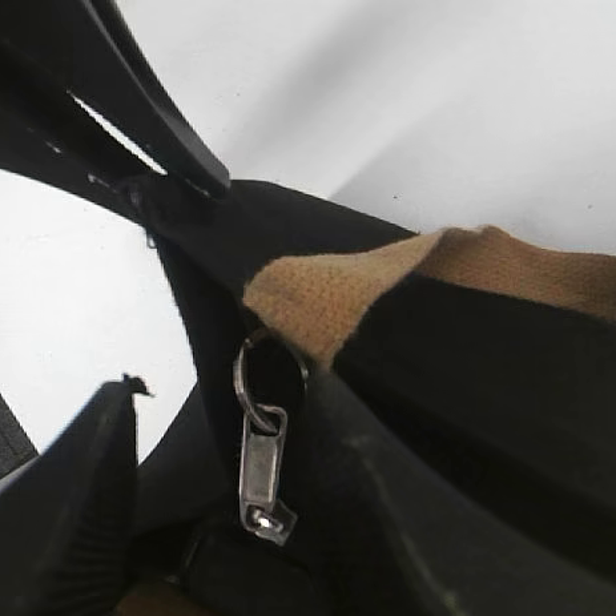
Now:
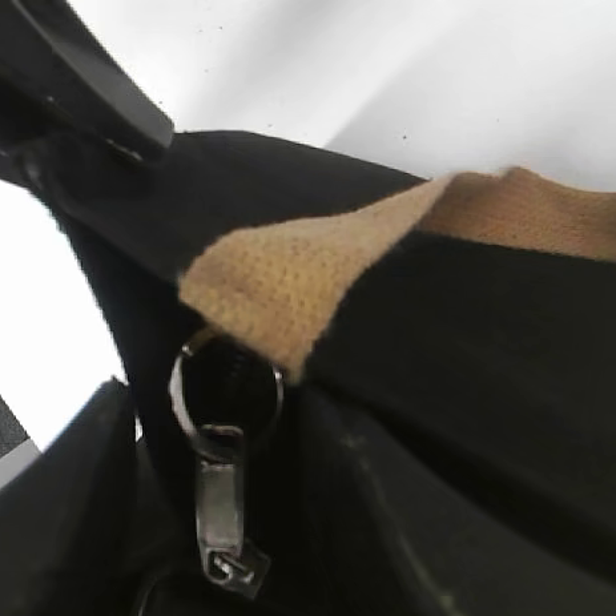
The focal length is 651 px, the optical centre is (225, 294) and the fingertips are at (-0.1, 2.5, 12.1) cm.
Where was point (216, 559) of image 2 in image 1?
[254, 511]
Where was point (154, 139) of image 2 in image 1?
[219, 181]
